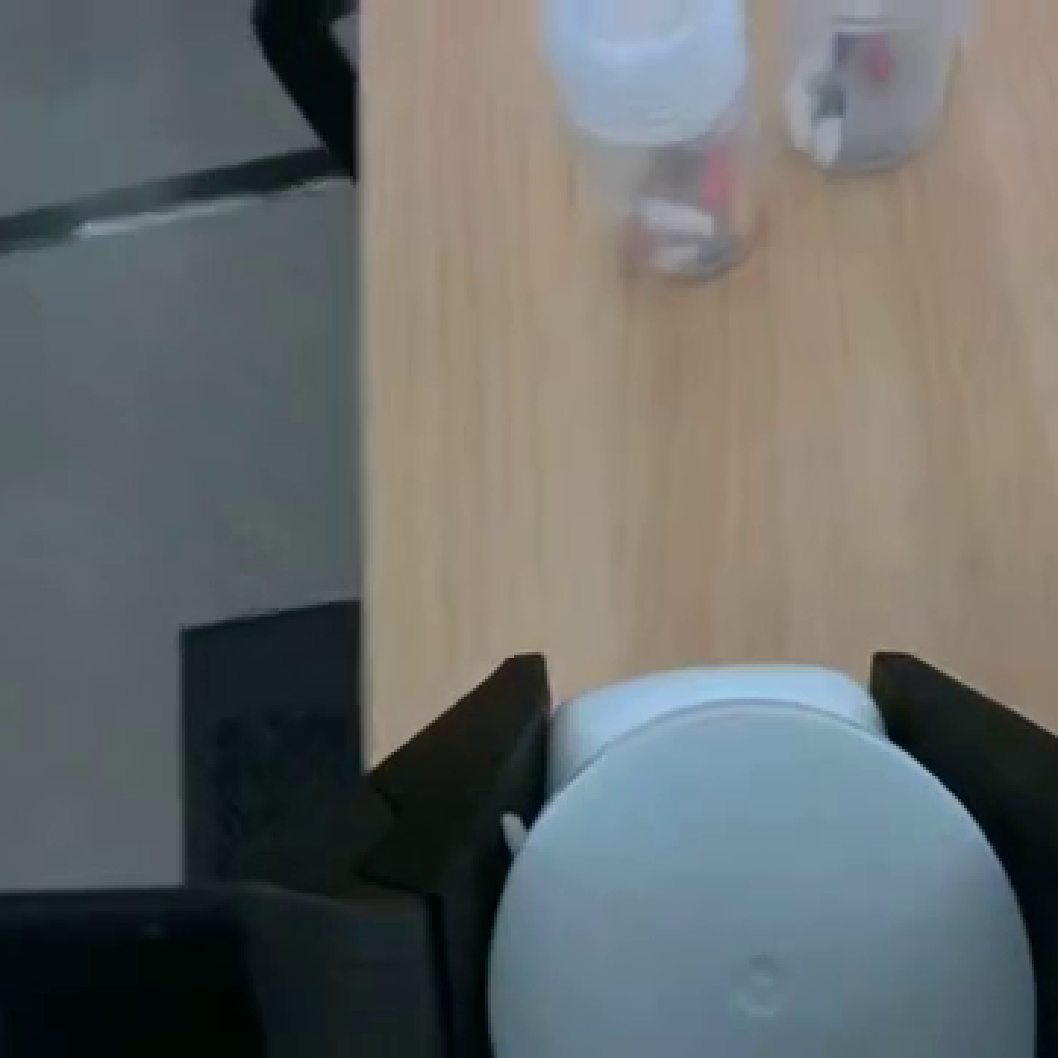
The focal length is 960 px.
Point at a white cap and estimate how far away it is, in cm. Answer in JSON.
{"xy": [645, 57], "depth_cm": 14.6}
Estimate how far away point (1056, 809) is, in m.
0.07
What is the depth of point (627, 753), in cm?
6.9
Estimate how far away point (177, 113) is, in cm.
152.0
